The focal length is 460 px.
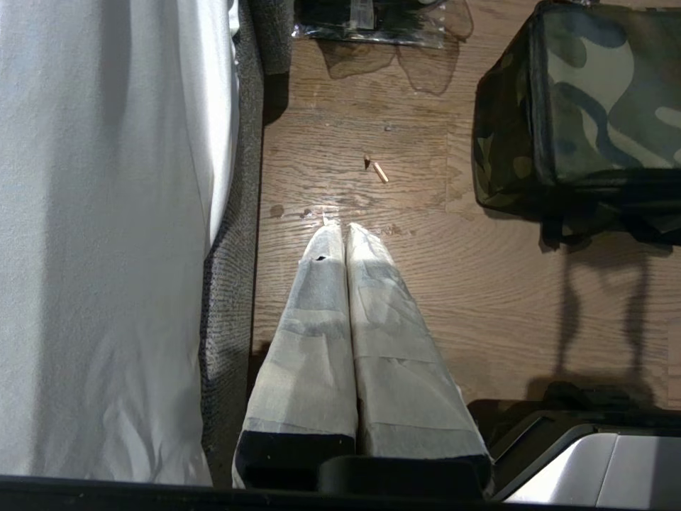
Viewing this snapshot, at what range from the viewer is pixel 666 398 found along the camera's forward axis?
0.67 metres

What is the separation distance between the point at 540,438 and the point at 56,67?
1.507 feet

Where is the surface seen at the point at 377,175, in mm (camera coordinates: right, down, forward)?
(50, -115, 671)

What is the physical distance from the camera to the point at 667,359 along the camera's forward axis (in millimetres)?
675

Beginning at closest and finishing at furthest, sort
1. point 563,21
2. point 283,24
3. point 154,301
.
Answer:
point 154,301
point 283,24
point 563,21

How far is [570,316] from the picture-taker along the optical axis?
0.67 metres

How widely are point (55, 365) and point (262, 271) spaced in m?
0.53

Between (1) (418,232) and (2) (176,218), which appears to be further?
(1) (418,232)

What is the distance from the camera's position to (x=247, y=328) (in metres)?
0.49

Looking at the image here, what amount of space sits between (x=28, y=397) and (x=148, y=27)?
0.14m

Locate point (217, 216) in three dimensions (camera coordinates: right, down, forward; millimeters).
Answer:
(-81, -25, 295)

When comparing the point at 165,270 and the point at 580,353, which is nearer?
the point at 165,270

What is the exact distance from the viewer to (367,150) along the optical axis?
0.67 m

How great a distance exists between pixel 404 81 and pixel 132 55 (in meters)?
0.59

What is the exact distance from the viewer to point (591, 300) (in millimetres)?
674

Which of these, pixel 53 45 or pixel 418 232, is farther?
pixel 418 232

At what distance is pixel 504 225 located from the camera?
0.68m

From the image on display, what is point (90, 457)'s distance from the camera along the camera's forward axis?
0.14 m

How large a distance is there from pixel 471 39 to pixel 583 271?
374mm

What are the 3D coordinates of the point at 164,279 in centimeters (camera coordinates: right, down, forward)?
(-7.8, 1.1, 19.7)

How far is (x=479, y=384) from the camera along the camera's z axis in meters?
0.65

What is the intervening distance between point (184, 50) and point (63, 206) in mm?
137

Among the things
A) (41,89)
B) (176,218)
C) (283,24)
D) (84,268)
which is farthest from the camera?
(283,24)
